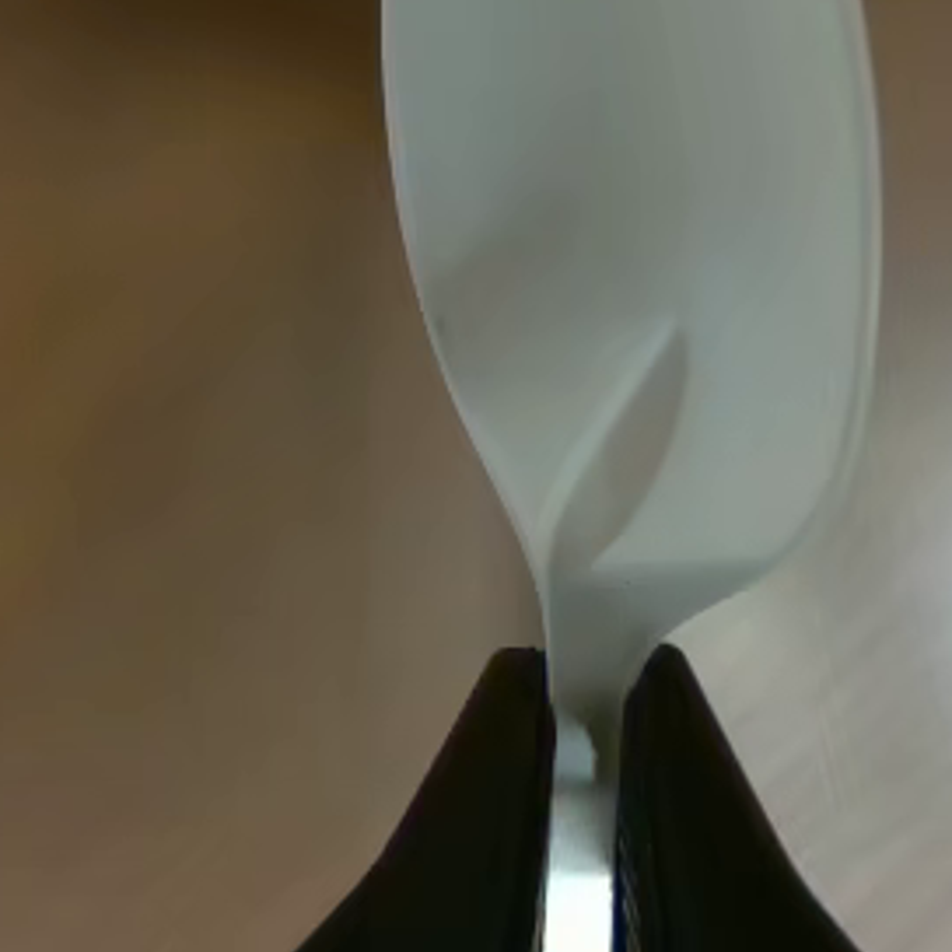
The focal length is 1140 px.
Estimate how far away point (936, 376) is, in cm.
14.7
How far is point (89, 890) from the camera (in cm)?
18.7
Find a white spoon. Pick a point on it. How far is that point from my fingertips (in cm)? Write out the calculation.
Where the fingertips would meet: at (579, 738), depth ≈ 9.5 cm
White spoon: at (628, 64), depth ≈ 13.0 cm
Ahead = object depth - fingertip depth = 13.0 - 9.5 = 3.5 cm
Right of the fingertips ≈ 0.6 cm
Down from the fingertips ≈ -6.4 cm
Distance = sqrt(ahead^2 + right^2 + down^2) = sqrt(3.5^2 + 0.6^2 + (-6.4)^2) = 7.3 cm
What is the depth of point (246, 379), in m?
0.155
